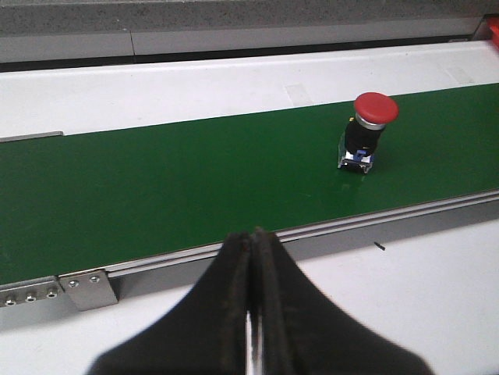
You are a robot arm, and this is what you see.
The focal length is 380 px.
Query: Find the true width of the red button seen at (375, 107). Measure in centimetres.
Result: 3.6 centimetres wide.
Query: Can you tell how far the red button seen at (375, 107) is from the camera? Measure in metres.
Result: Roughly 0.323 metres.
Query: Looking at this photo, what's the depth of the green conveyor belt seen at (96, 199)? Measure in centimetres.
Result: Estimated at 33.6 centimetres.
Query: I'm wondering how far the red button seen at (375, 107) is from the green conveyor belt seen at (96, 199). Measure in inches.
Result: They're about 10.0 inches apart.
